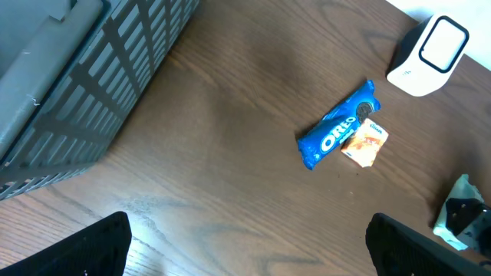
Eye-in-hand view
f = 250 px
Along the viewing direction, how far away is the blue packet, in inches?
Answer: 16.3
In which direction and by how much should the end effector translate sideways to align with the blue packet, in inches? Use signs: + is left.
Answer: -6.2
